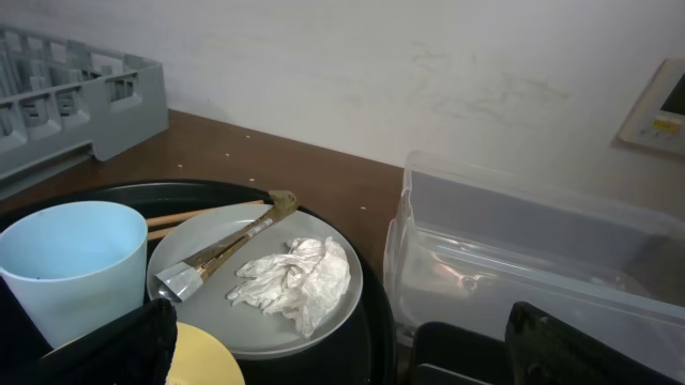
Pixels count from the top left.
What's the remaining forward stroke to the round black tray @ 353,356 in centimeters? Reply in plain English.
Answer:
The axial distance from the jaws to the round black tray is 12.2 centimeters.
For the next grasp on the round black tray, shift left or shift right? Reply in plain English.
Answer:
To center on the round black tray, the arm must translate right.
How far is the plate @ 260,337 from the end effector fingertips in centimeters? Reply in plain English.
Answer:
Measured from the fingertips, the plate @ 260,337 is 20.4 centimeters away.
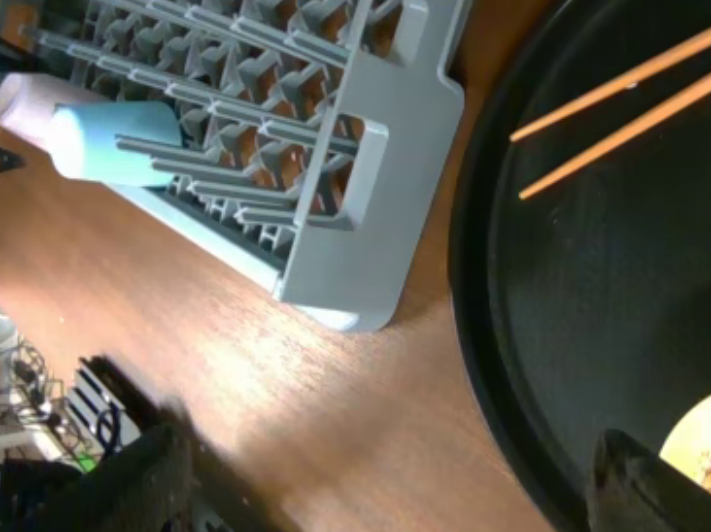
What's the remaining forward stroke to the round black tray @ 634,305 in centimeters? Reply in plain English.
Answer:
The axial distance from the jaws to the round black tray is 20.8 centimeters.
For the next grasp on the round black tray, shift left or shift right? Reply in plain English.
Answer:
To center on the round black tray, the arm must translate right.
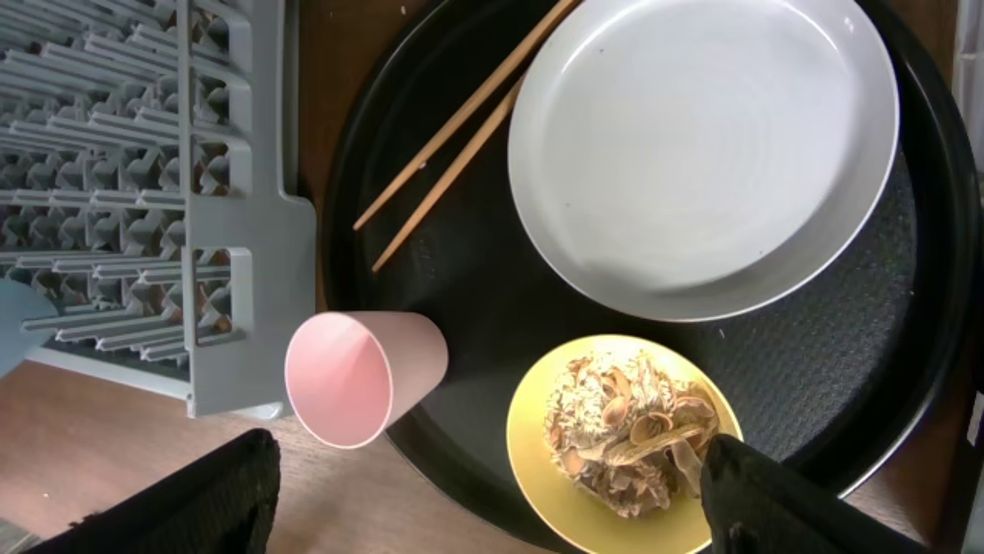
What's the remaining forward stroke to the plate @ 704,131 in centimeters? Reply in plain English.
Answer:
The axial distance from the jaws to the plate @ 704,131 is 20.7 centimeters.
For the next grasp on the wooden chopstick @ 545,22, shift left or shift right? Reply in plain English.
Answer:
To center on the wooden chopstick @ 545,22, the arm must translate right.
